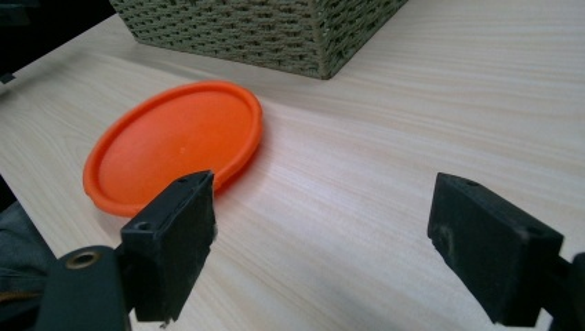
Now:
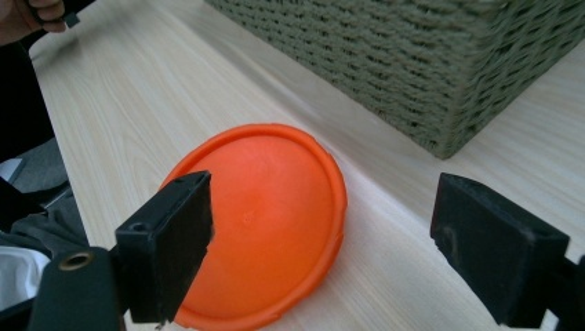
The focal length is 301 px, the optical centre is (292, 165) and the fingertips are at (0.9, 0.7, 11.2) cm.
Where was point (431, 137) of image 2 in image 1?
[313, 62]
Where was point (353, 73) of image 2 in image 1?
[254, 38]
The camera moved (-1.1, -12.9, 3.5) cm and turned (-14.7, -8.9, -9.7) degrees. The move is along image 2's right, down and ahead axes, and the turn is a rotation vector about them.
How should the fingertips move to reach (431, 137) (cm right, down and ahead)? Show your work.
Same point in image 1: (313, 62)
Lens distortion: small
Without the rotation = (313, 62) rotated by (14.7, 8.9, 9.7) degrees = (395, -29)
Disparity in y = -29 - 137 = -166 px
Pixels from centre = -29 - 165 = -194 px
Depth = (focal length * move down - pixels from centre * move ahead) / disparity = (301 * (-12.9) - (-194) * 3.5) / (-166) = (-3882.9 - (-679)) / (-166) = -3203.9 / (-166) = 19.3 cm
Right of the camera = (x - centre x) * depth / focal length = (431 - 292) * 19.3 / 301 = 8.9 cm
Down from the camera = (y - centre y) * depth / focal length = (137 - 165) * 19.3 / 301 = -1.8 cm
Offset = (right, down, depth) - fingertips = (8.9, -1.8, 19.3) - (0.9, 0.7, 11.2) = (8.0, -2.5, 8.1) cm
Would closing now pinch that exact spot? no
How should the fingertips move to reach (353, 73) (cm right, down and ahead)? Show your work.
Same point in image 1: (254, 38)
Lens distortion: small
Without the rotation = (254, 38) rotated by (14.7, 8.9, 9.7) degrees = (331, -67)
Disparity in y = -67 - 73 = -140 px
Pixels from centre = -67 - 165 = -232 px
Depth = (focal length * move down - pixels from centre * move ahead) / disparity = (301 * (-12.9) - (-232) * 3.5) / (-140) = (-3882.9 - (-812)) / (-140) = -3070.9 / (-140) = 21.9 cm
Right of the camera = (x - centre x) * depth / focal length = (353 - 292) * 21.9 / 301 = 4.4 cm
Down from the camera = (y - centre y) * depth / focal length = (73 - 165) * 21.9 / 301 = -6.7 cm
Offset = (right, down, depth) - fingertips = (4.4, -6.7, 21.9) - (0.9, 0.7, 11.2) = (3.5, -7.4, 10.7) cm
Would closing now pinch that exact spot? no
